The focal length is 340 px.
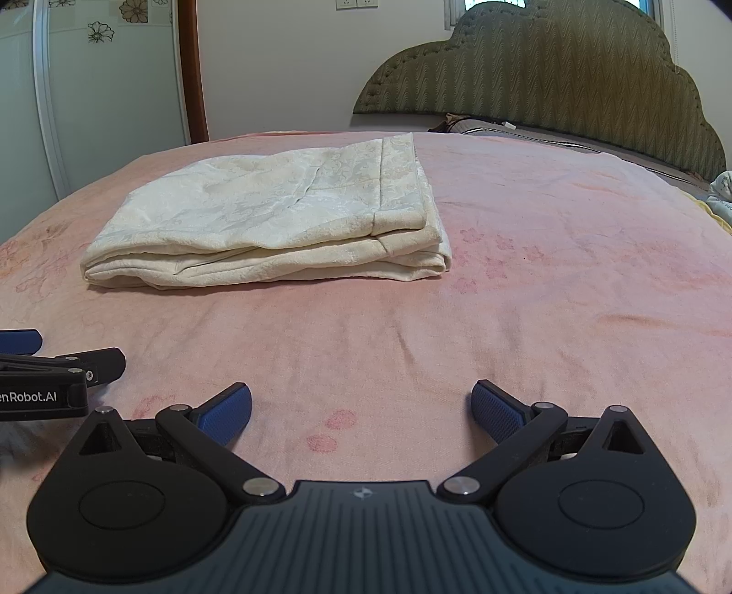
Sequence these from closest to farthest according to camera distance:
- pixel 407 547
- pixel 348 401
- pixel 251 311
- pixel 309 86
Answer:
pixel 407 547 < pixel 348 401 < pixel 251 311 < pixel 309 86

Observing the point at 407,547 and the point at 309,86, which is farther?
the point at 309,86

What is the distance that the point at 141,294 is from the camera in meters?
0.209

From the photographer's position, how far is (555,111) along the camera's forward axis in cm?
110.2

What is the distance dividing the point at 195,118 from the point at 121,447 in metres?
1.677

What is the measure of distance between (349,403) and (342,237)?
107mm

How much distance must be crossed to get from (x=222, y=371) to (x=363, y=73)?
1406 mm

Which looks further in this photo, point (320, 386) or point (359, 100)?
point (359, 100)

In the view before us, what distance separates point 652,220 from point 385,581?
1.628ft

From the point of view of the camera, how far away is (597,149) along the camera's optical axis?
1112mm

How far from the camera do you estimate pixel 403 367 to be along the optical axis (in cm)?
16.1

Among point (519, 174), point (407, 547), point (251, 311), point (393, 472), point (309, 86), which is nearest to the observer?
point (407, 547)

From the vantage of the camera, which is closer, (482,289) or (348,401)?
(348,401)

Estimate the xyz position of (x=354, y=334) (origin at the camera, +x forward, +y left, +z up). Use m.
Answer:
(0.180, 0.005, -0.014)

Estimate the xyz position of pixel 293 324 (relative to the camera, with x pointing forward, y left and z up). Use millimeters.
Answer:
(186, 39, -9)

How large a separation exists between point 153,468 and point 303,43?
154.3 cm

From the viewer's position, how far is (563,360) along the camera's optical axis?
15.7cm

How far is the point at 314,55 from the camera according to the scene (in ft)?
3.679

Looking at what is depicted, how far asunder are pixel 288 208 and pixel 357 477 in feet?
0.623

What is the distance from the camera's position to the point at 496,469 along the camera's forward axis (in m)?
0.062

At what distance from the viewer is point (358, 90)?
1207 millimetres

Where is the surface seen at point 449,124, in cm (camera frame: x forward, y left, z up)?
(113.8, -31.9, 69.3)

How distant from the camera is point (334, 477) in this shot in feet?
0.387
